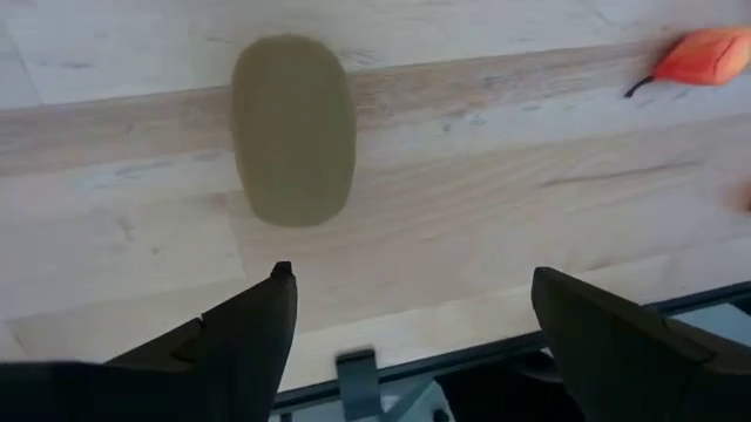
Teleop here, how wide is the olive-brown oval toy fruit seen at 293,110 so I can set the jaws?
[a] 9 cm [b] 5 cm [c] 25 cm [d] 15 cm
b

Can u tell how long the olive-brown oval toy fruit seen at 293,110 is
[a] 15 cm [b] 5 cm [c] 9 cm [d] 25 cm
c

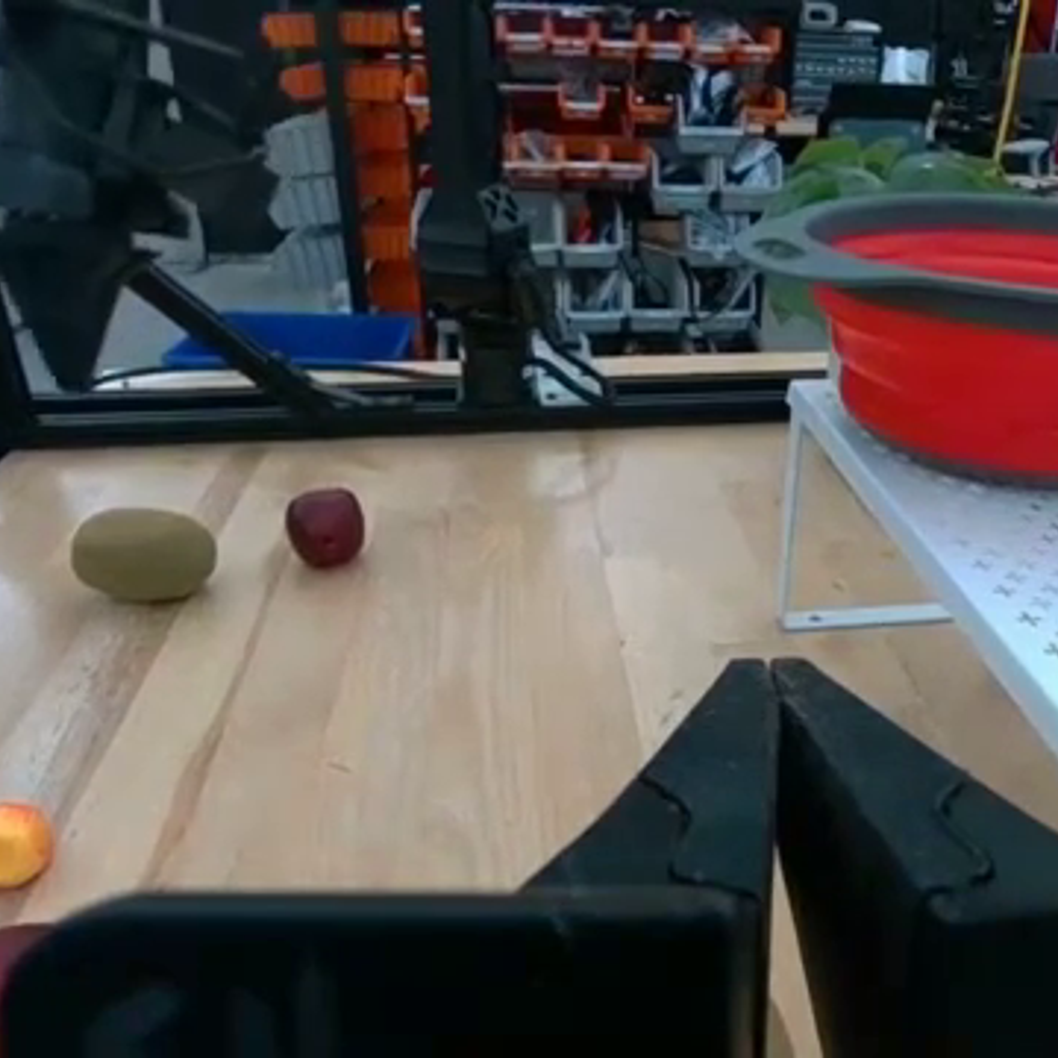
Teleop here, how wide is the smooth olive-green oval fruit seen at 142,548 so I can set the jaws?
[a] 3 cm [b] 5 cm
b

